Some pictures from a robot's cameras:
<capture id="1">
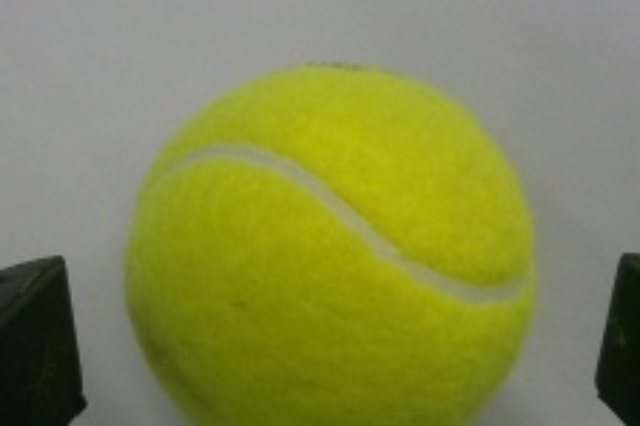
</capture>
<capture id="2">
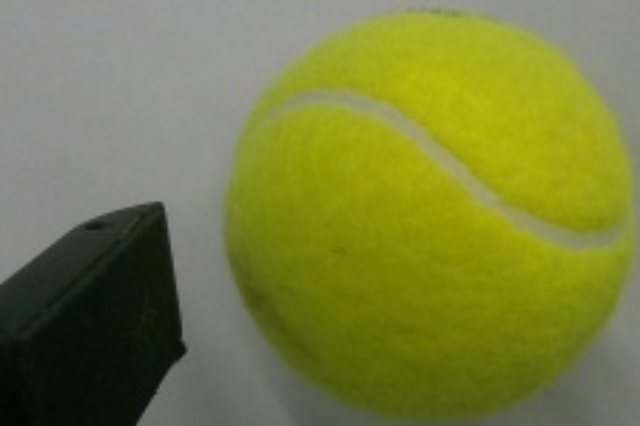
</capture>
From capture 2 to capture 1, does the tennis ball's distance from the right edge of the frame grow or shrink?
grow
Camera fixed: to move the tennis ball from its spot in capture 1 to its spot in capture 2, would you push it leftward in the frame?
no
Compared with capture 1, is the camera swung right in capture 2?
no
